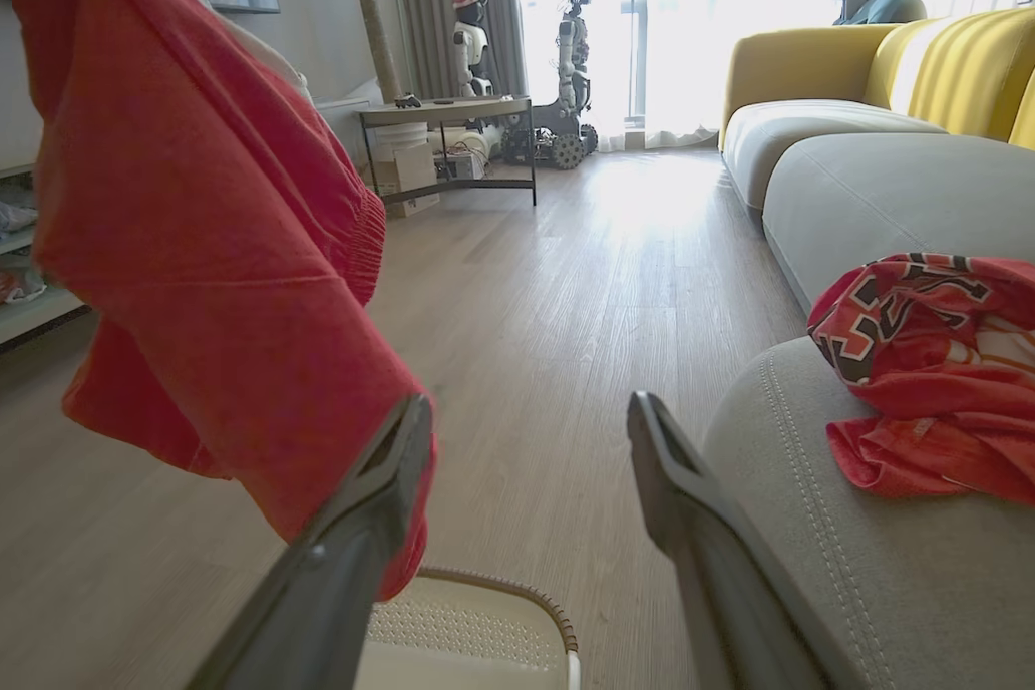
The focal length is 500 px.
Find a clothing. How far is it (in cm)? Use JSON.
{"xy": [964, 345], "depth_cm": 29.6}
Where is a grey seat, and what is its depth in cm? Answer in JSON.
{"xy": [973, 591], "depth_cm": 23.6}
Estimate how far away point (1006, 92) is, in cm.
138.2
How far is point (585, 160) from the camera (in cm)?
358.7
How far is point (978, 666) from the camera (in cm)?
21.1
